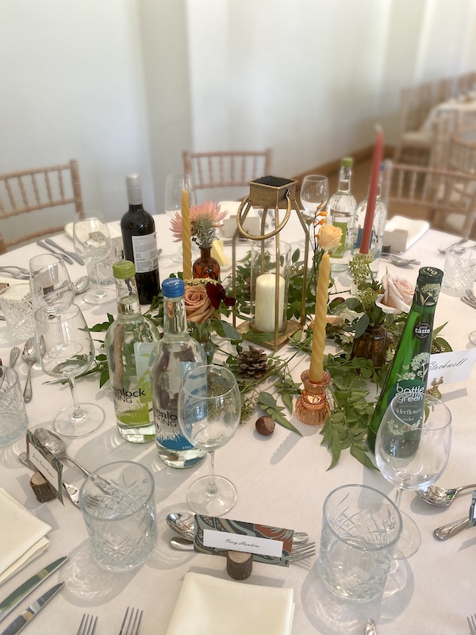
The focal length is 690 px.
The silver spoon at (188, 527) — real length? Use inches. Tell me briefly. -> Approximately 7.0 inches.
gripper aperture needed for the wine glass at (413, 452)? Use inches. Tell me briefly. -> Probably around 3.6 inches.
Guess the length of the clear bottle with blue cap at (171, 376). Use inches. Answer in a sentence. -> I make the clear bottle with blue cap at (171, 376) about 10.0 inches.
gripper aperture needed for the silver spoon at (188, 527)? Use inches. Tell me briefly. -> About 1.4 inches.
